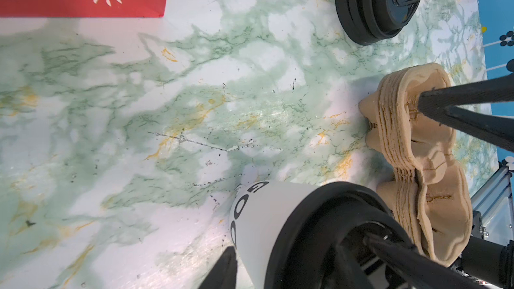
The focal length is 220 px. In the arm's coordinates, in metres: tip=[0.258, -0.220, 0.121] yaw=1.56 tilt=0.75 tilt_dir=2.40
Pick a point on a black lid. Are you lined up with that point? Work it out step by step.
Black lid: at (296, 218)
Where the gripper would land if it went straight down: (274, 252)
Error right in the image ≈ 0.012 m
Error up in the image ≈ 0.012 m
Image right, in the arm's axes = (cos(yaw), sin(yaw)) = (cos(1.56), sin(1.56)) = (0.011, 1.000)
Image up, in the arm's axes = (-sin(yaw), cos(yaw)) = (-1.000, 0.011)
Move = error right × image right + error up × image up = 0.012 × (0.011, 1.000) + 0.012 × (-1.000, 0.011) = (-0.012, 0.012) m
Target = tip + move = (0.258, -0.220) + (-0.012, 0.012) = (0.246, -0.208) m
Length of the move = √((-0.012)² + 0.012²) = 0.017 m
Lined up (within 0.02 m)? 0.017 < 0.02, so yes
